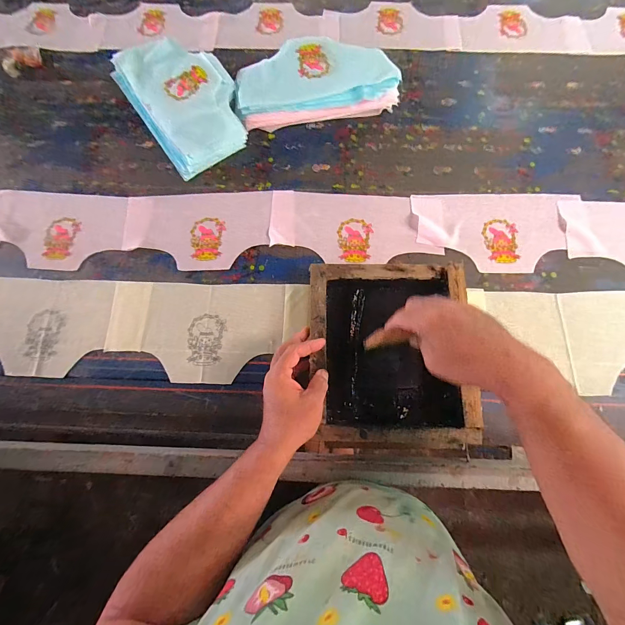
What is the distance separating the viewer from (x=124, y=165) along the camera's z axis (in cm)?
61.0

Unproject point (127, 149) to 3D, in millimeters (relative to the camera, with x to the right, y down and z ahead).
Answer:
(-366, -322, 618)

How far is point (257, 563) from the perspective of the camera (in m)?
0.33

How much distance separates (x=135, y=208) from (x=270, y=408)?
0.45 metres

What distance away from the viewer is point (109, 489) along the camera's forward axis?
137.0 centimetres

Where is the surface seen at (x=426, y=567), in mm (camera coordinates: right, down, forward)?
(115, 257, 315)

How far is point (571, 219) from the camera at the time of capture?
21.74 inches

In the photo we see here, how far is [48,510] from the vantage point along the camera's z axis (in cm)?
127.9

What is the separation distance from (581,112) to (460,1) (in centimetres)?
38.1

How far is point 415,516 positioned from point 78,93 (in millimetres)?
967

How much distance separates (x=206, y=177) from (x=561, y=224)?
64.9 cm

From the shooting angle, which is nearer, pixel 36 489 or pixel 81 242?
pixel 81 242

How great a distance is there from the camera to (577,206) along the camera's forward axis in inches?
22.09

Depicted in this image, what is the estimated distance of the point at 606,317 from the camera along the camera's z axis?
50.4cm

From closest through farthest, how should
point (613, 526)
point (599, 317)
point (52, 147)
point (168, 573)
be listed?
point (613, 526)
point (168, 573)
point (599, 317)
point (52, 147)

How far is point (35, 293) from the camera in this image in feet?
1.74

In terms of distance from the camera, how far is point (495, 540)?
1.21 meters

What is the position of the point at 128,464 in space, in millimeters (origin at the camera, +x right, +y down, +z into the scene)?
(-278, 230, 472)

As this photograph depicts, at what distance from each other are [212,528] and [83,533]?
148.0 centimetres

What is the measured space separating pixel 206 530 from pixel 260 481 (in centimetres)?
7.4

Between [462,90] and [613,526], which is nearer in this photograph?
[613,526]

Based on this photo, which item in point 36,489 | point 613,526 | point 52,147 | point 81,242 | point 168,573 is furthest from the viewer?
point 36,489

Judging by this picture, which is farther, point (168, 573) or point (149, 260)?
point (149, 260)
